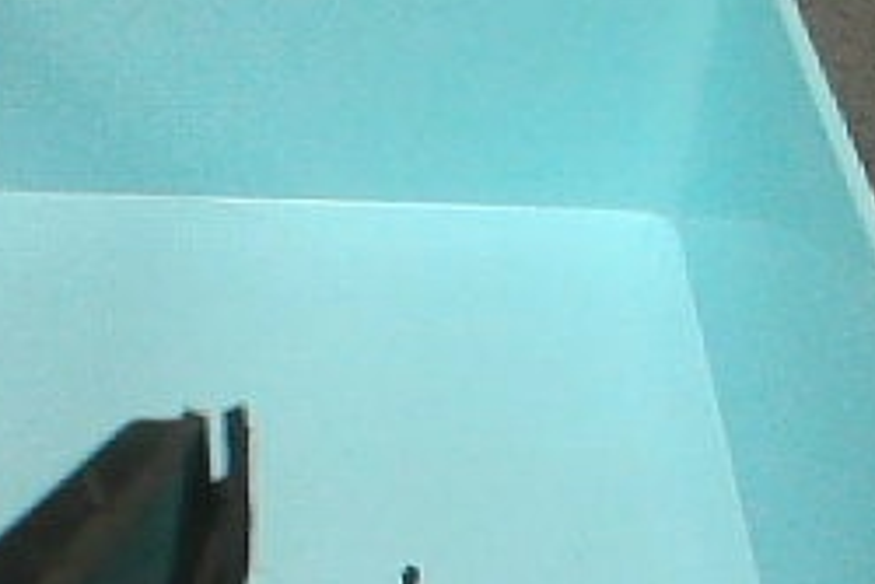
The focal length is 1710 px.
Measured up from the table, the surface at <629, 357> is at 0 cm.
